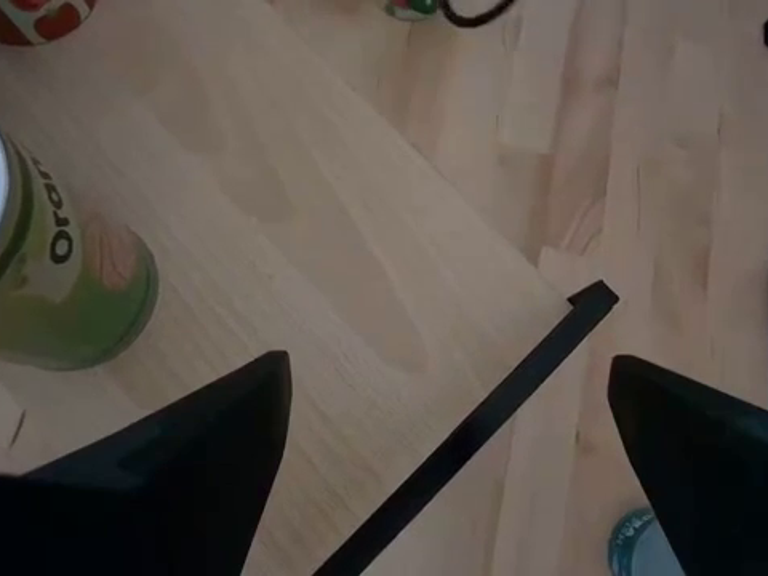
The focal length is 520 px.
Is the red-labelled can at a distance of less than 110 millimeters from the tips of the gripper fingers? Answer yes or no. No
